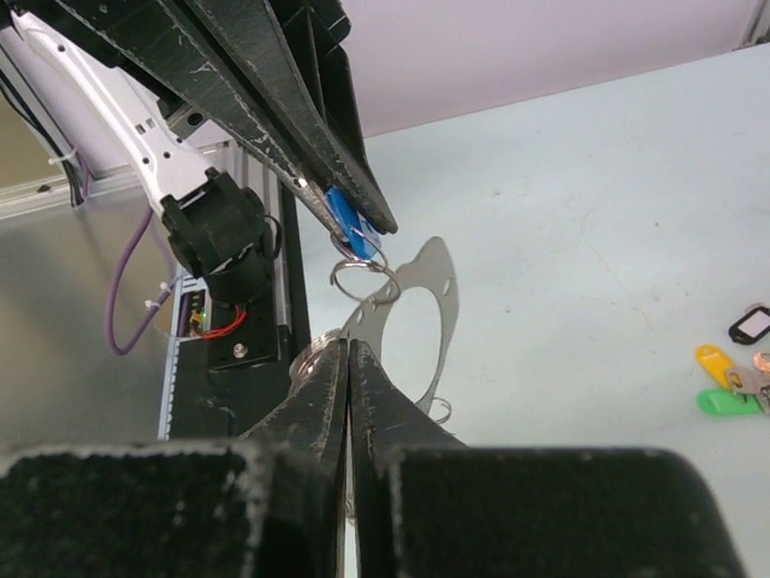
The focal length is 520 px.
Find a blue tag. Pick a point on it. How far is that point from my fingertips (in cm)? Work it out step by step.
Where the fingertips would meet: at (350, 350), depth ≈ 14.9 cm
Blue tag: at (353, 223), depth ≈ 14.7 cm
Ahead = object depth - fingertip depth = 14.7 - 14.9 = -0.2 cm
Right of the fingertips ≈ 0.1 cm
Down from the fingertips ≈ -3.6 cm
Total distance = √(ahead² + right² + down²) = √((-0.2)² + 0.1² + (-3.6)²) = 3.6 cm
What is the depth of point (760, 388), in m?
0.405
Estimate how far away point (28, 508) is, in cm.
3.2
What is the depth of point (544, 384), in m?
0.449
